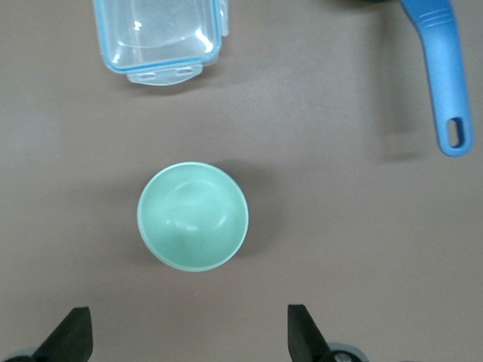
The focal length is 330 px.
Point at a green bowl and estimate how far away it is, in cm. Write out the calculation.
Location: (193, 206)
Endpoints: (137, 217), (247, 217)
Apparent size = 247 − 137 = 110 px
Real size ≈ 13.4 cm
Depth = focal length × real size / apparent size = 330 × 13.4 / 110 = 40.2 cm
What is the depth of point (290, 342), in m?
0.144
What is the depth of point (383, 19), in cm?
38.3
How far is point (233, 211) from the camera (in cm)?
42.6
